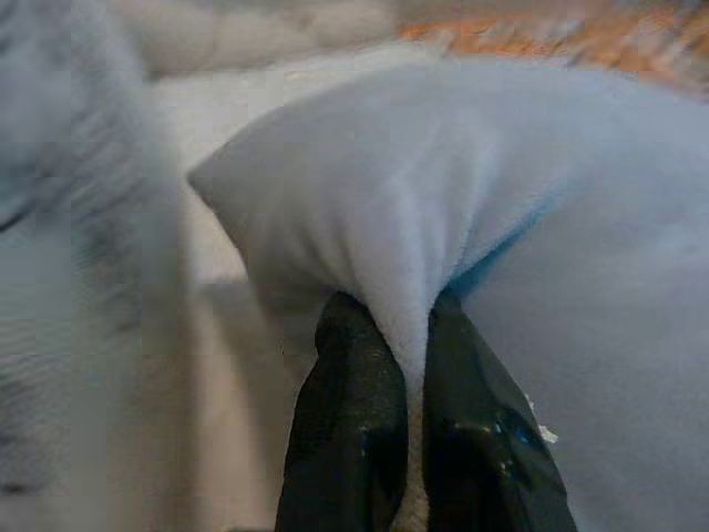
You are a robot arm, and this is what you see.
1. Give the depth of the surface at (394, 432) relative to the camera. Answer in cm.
6.2
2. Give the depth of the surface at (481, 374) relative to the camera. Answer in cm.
6.6
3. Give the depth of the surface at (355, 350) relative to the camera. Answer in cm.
6.9
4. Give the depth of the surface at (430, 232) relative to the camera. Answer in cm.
8.2
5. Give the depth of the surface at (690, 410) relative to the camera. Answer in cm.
8.2
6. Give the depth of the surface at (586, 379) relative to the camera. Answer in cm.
9.1
